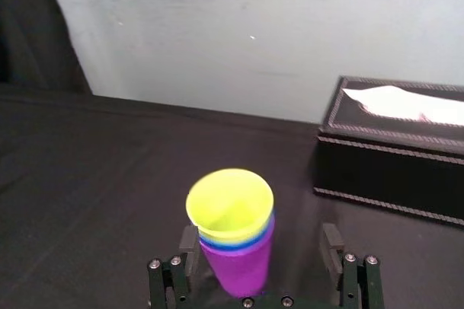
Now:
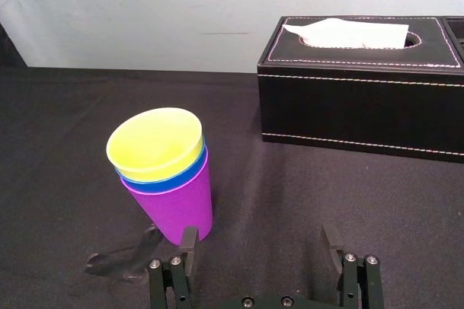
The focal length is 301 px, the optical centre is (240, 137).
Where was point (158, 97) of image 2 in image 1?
[213, 139]
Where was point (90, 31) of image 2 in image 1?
[149, 62]
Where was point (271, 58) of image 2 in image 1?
[333, 124]
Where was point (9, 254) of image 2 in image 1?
[79, 280]
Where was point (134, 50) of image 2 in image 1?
[187, 82]
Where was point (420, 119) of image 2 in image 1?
out of view
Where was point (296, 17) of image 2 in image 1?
[355, 79]
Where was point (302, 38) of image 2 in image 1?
[362, 105]
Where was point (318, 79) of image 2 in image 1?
[378, 149]
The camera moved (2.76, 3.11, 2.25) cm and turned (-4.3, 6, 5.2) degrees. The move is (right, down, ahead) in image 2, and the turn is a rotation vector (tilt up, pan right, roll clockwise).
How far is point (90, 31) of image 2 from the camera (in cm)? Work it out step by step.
Same point in image 1: (149, 62)
Lens distortion: small
With the camera's turn undone = (149, 62) rotated by (4.3, -6, -5.2) degrees = (103, 45)
Shift in y = 45 - 31 = 14 px
Pixels from centre = 45 - 137 = -92 px
Depth = (focal length * move down - pixels from centre * move ahead) / shift = (301 * 3.11 - (-92) * 2.25) / 14 = (936.11 - (-207)) / 14 = 1143.11 / 14 = 81.7 cm
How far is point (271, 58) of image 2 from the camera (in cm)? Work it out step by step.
Same point in image 1: (333, 124)
Lens distortion: small
With the camera's turn undone = (333, 124) rotated by (4.3, -6, -5.2) degrees = (297, 95)
Shift in y = 95 - 58 = 37 px
Pixels from centre = 95 - 137 = -42 px
Depth = (focal length * move down - pixels from centre * move ahead) / shift = (301 * 3.11 - (-42) * 2.25) / 37 = (936.11 - (-94.5)) / 37 = 1030.61 / 37 = 27.9 cm
